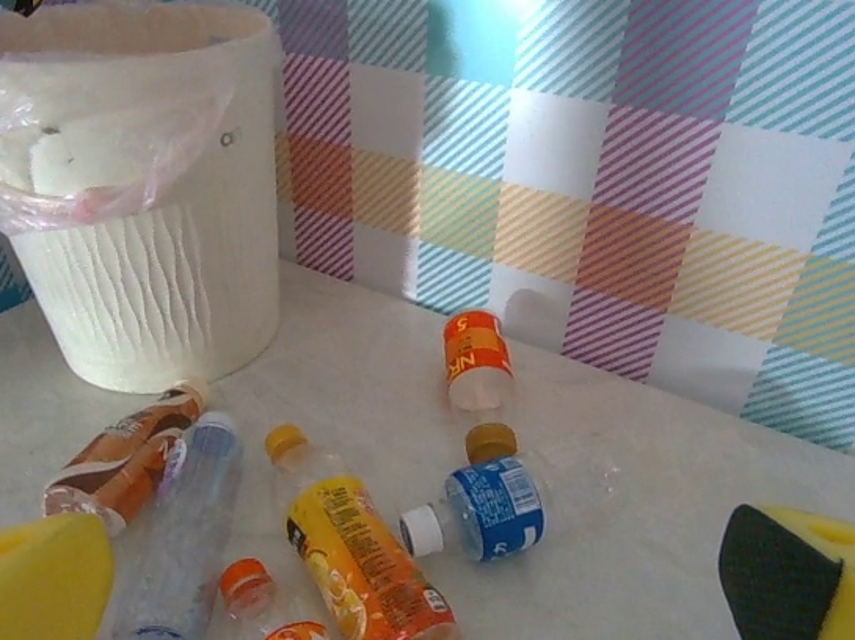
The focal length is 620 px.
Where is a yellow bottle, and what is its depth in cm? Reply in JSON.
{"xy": [369, 567], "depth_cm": 36.3}
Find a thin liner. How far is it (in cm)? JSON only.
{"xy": [41, 214], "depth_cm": 44.3}
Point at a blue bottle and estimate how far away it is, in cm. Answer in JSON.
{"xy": [493, 510], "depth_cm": 40.4}
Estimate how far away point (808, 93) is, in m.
0.434
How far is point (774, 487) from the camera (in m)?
0.494
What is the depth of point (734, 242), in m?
0.506
